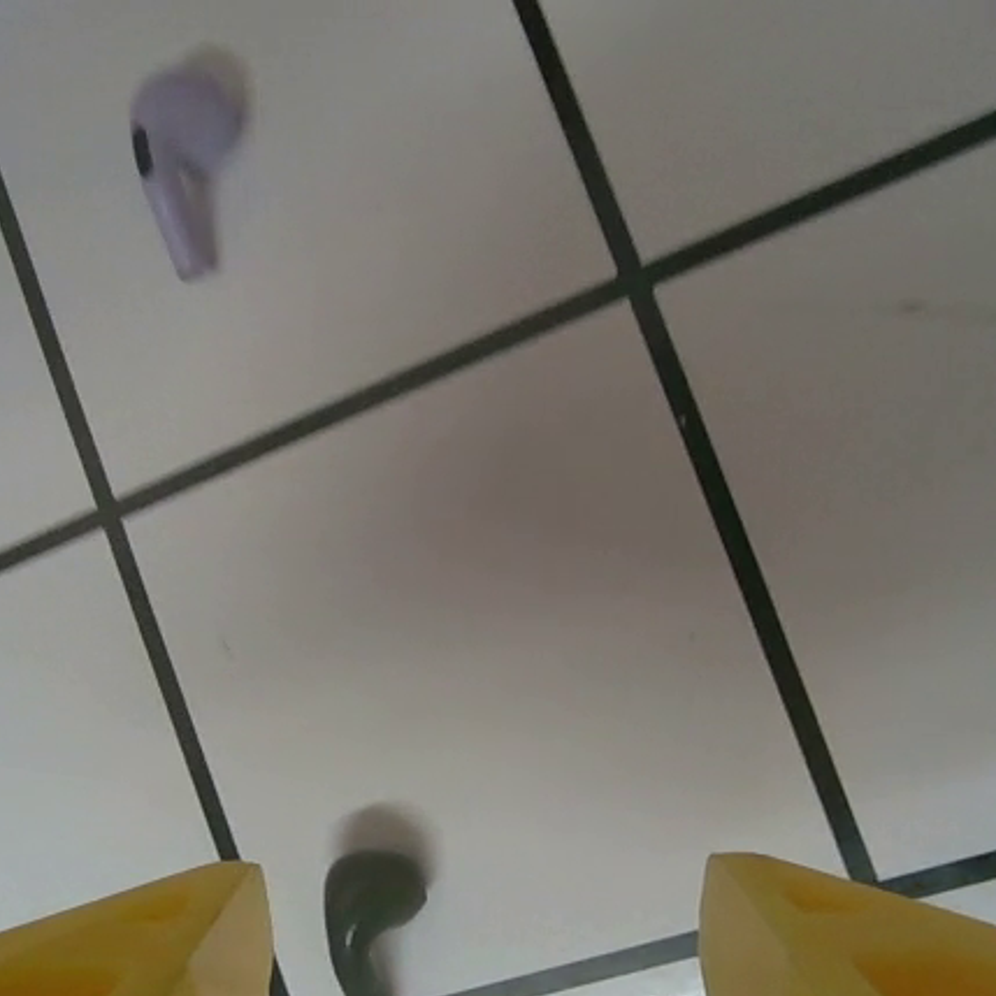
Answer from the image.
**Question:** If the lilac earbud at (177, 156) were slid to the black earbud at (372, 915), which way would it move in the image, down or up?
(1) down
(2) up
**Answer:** 1

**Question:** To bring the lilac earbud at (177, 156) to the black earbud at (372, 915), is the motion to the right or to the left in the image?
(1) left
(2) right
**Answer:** 2

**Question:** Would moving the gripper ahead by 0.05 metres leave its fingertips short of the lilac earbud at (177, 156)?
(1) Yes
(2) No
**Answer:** 1

